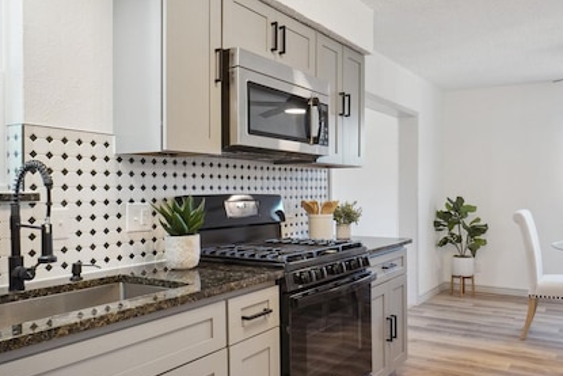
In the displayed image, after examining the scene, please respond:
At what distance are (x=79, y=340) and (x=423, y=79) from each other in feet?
15.4

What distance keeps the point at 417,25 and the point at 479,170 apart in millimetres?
2680

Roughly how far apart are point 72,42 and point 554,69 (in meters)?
4.51

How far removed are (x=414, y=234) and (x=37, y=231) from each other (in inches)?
155

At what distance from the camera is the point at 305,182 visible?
3340 millimetres

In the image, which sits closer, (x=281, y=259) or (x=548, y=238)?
(x=281, y=259)

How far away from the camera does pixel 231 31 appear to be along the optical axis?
2195mm

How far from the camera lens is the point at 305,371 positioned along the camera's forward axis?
2.06 meters

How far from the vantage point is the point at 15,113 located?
1847 mm

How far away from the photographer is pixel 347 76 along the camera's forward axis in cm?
304

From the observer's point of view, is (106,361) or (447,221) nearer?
(106,361)

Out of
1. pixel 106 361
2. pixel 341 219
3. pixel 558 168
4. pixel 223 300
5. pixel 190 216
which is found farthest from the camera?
pixel 558 168

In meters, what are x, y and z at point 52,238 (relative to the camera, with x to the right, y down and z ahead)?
(-0.80, 0.18, 1.78)

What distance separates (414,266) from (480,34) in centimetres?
244

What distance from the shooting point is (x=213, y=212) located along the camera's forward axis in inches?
98.8

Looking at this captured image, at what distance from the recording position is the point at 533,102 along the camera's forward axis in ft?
17.2

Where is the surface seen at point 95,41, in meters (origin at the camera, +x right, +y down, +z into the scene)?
(-0.76, -0.60, 2.06)

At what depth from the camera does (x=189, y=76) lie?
2.02 meters

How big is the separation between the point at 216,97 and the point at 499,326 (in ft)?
11.4

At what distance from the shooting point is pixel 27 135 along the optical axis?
1.83 m

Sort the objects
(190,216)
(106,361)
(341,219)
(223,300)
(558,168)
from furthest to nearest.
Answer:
(558,168), (341,219), (190,216), (223,300), (106,361)

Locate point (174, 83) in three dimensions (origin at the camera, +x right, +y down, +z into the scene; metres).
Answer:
(-0.42, -0.42, 1.96)

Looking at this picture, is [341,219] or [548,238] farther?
[548,238]
